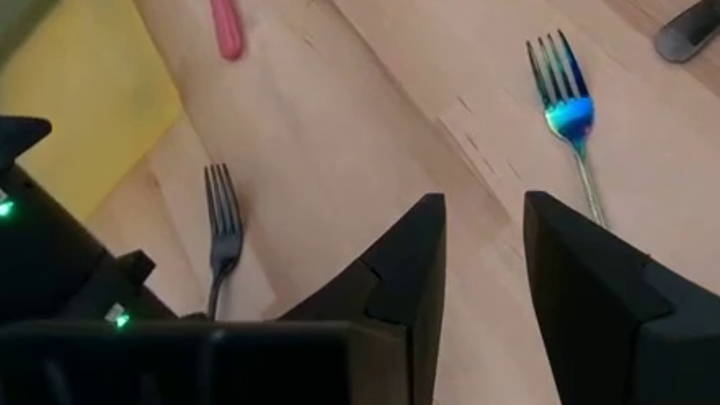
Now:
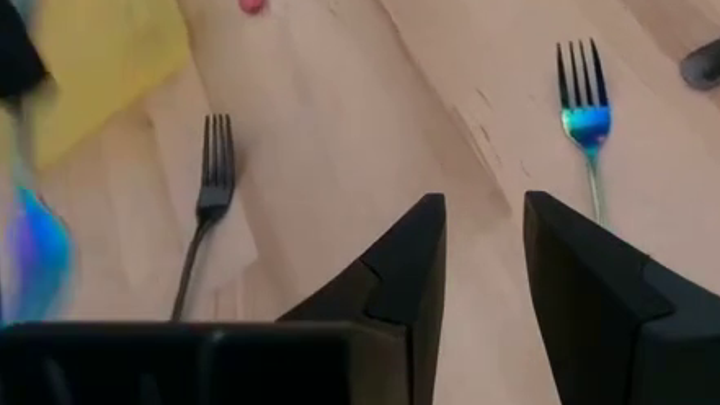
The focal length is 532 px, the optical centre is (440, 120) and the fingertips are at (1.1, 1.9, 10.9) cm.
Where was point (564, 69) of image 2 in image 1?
[538, 65]
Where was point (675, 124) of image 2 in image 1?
[657, 103]
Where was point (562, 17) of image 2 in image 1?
[528, 9]
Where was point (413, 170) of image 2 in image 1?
[408, 189]
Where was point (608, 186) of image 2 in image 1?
[600, 178]
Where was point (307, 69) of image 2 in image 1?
[293, 104]
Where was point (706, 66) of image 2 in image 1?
[679, 38]
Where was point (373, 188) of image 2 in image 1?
[372, 213]
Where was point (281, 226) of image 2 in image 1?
[292, 264]
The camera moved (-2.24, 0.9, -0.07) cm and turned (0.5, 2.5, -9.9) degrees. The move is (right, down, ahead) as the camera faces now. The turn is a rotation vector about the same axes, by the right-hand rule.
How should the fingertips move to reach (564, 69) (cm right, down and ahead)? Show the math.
In image 1: (538, 65)
Lens distortion: small
With the camera's turn undone = (538, 65) rotated by (-0.5, -2.5, 9.9) degrees = (522, 86)
Disparity in x = 522 - 564 = -42 px
Pixels from centre = 522 - 440 = 82 px
Depth = (focal length × move right - pixels from centre × move ahead) / disparity = (532 × (-2.24) - 82 × (-0.07)) / (-42) = (-1191.68 - (-5.74)) / (-42) = -1185.94 / (-42) = 28.2 cm
Right of the camera = (x - centre x) × depth / focal length = (564 - 440) × 28.2 / 532 = 6.6 cm
Down from the camera = (y - centre y) × depth / focal length = (69 - 120) × 28.2 / 532 = -2.7 cm
From the fingertips = (right, down, depth) - fingertips = (6.6, -2.7, 28.2) - (1.1, 1.9, 10.9) = (5.5, -4.6, 17.3) cm
Between the fingers? no
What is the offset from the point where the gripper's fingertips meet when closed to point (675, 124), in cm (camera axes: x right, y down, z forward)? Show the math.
In image 1: (657, 103)
Lens distortion: small
With the camera's turn undone = (657, 103) rotated by (-0.5, -2.5, 9.9) degrees = (630, 143)
Disparity in x = 630 - 675 = -45 px
Pixels from centre = 630 - 440 = 190 px
Depth = (focal length × move right - pixels from centre × move ahead) / disparity = (532 × (-2.24) - 190 × (-0.07)) / (-45) = (-1191.68 - (-13.3)) / (-45) = -1178.38 / (-45) = 26.2 cm
Right of the camera = (x - centre x) × depth / focal length = (675 - 440) × 26.2 / 532 = 11.6 cm
Down from the camera = (y - centre y) × depth / focal length = (124 - 120) × 26.2 / 532 = 0.2 cm
From the fingertips = (right, down, depth) - fingertips = (11.6, 0.2, 26.2) - (1.1, 1.9, 10.9) = (10.5, -1.7, 15.3) cm
Between the fingers? no
